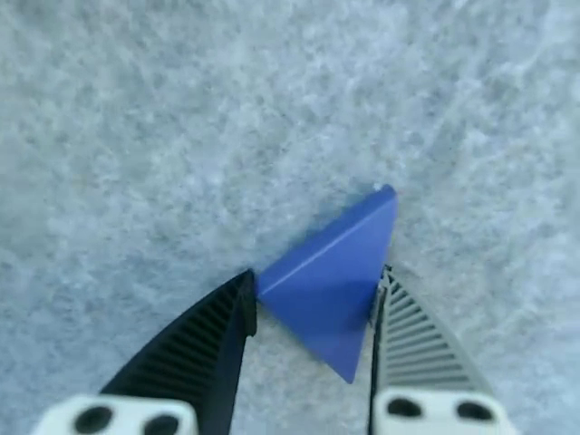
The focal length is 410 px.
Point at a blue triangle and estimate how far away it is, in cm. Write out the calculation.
Location: (319, 289)
Endpoints: (278, 260), (376, 286)
Size in the image = √((376 - 278)² + (286 - 260)²) = 101 px
Actual size ≈ 2.7 cm
Distance from the camera = focal length · actual size / size in the image = 410 · 2.7 / 101 = 11.0 cm
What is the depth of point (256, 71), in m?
0.088
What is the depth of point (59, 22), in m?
0.079
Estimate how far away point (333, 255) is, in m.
0.103
